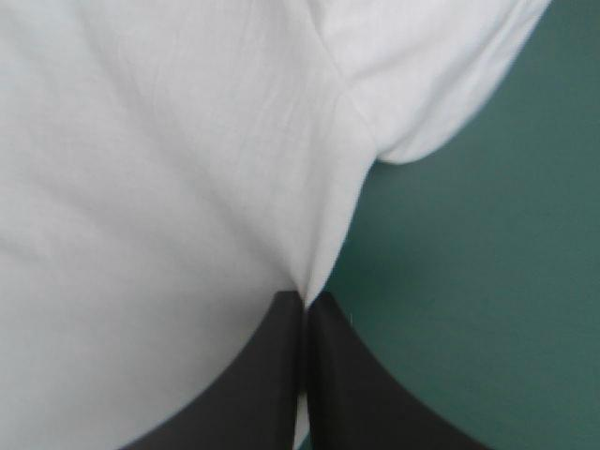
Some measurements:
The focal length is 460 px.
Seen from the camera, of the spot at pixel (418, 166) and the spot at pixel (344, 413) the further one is the spot at pixel (418, 166).
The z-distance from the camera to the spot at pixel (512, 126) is 201 millimetres.
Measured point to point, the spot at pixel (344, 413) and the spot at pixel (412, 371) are 155 millimetres apart.
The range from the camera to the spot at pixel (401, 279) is 207 millimetres.
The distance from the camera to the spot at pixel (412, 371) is 210 millimetres.
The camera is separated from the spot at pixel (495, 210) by 204 millimetres.
